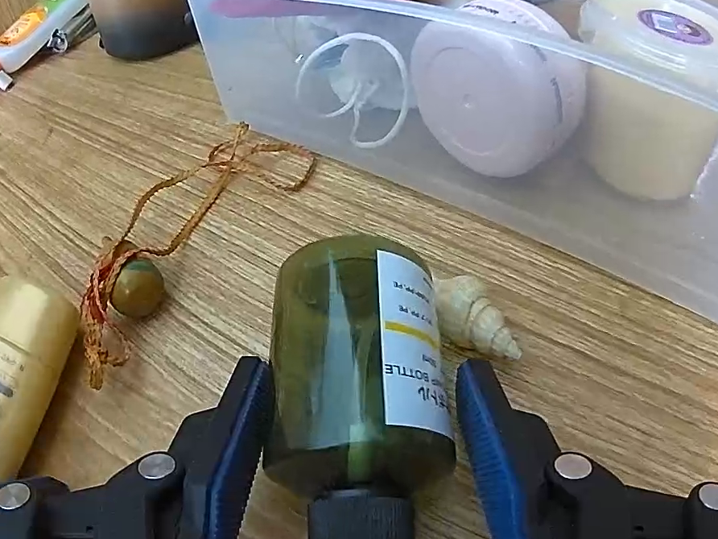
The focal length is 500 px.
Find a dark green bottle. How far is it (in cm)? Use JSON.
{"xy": [352, 359], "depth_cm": 9.6}
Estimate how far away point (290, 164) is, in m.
0.202
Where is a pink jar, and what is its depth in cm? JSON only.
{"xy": [497, 101], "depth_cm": 13.1}
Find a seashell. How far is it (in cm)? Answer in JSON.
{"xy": [477, 327], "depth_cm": 13.0}
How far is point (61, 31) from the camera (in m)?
0.318
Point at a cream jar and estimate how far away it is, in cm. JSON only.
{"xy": [658, 100], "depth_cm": 9.8}
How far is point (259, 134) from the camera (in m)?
0.218
